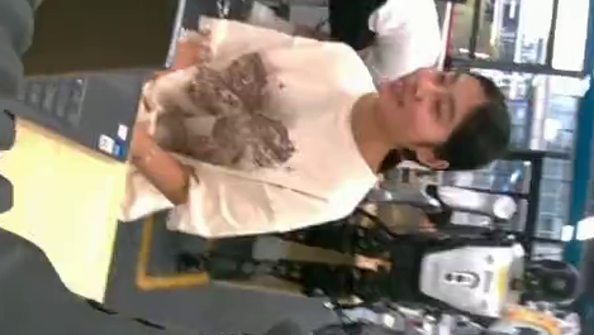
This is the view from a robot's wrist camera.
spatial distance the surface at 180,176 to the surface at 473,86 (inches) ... 22.2
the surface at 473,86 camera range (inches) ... 36.8
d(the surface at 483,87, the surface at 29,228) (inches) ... 28.0
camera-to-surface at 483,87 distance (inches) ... 36.8
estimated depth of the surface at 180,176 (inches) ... 42.7
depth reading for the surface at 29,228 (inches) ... 22.9
